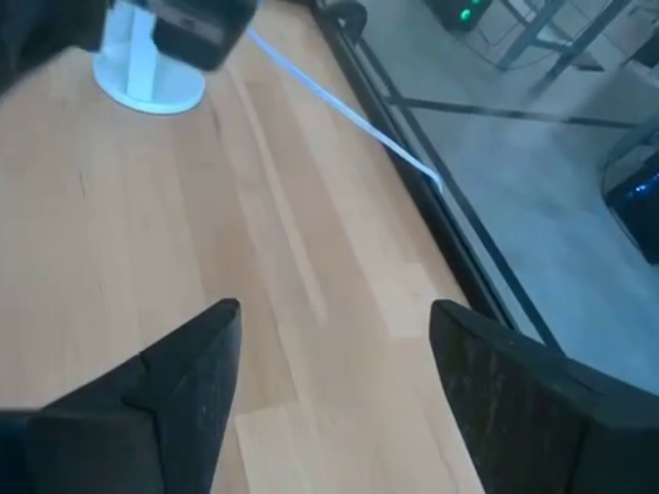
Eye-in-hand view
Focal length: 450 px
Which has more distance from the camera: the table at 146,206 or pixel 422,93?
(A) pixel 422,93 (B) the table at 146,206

A

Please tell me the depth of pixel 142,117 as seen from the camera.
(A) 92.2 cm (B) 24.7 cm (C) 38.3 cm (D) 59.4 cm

C

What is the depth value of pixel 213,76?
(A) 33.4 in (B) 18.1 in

B

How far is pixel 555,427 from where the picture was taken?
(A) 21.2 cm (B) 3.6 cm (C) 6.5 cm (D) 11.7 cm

C

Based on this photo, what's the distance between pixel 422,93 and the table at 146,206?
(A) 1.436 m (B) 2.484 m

B

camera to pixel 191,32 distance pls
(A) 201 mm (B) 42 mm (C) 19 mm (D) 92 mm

A

